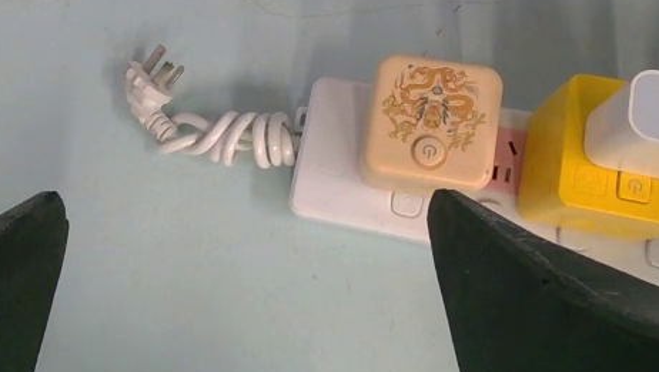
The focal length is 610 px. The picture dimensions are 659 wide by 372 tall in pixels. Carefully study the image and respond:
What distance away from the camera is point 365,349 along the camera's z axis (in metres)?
0.35

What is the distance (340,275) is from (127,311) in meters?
0.12

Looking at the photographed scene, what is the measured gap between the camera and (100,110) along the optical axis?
1.215ft

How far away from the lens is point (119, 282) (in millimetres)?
356

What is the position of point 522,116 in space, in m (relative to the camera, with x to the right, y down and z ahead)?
(0.101, -0.038, 0.336)

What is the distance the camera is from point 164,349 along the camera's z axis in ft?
1.15

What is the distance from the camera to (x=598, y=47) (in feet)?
1.21

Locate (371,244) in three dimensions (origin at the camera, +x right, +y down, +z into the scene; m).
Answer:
(0.022, 0.032, 0.357)

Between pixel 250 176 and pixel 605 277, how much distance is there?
279 mm

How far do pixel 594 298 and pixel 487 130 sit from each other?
19.1 cm

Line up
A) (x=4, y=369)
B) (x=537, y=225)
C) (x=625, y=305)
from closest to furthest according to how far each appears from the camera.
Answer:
(x=625, y=305) → (x=4, y=369) → (x=537, y=225)

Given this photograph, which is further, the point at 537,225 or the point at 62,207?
the point at 537,225

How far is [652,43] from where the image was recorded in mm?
367

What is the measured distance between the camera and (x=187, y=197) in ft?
1.19

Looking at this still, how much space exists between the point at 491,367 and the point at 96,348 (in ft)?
0.96

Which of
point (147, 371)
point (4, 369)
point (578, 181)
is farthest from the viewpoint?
point (147, 371)

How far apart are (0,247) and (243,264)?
25.4cm

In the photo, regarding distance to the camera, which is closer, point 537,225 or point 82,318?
point 537,225

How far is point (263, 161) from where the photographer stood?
13.57 inches

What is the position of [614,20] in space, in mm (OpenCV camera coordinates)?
(164, -97, 369)

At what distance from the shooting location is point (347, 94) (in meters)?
0.34

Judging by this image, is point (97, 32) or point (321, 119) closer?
point (321, 119)

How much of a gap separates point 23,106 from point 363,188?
224mm
